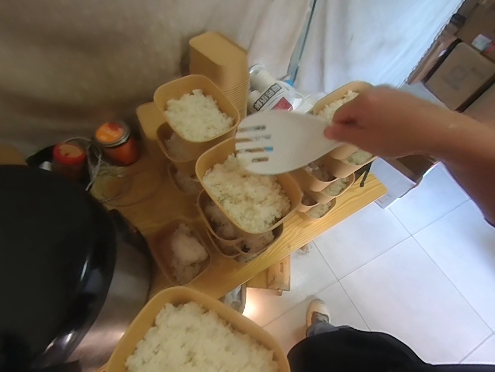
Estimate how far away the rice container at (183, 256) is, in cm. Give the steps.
Opposite edges: (161, 227), (197, 276)
True span ≈ 16.2 cm
Span in the image = sqrt((197 - 161)^2 + (276 - 227)^2) = 61 px
Focal length ≈ 230 px
Distance = focal length * true span / span in the image = 230 * 16.2 / 61 = 61.1 cm
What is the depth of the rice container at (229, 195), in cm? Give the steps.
Opposite edges: (213, 147), (282, 223)
True span ≈ 16.6 cm
Span in the image = sqrt((282 - 213)^2 + (223 - 147)^2) = 103 px
Distance = focal length * true span / span in the image = 230 * 16.6 / 103 = 37.1 cm
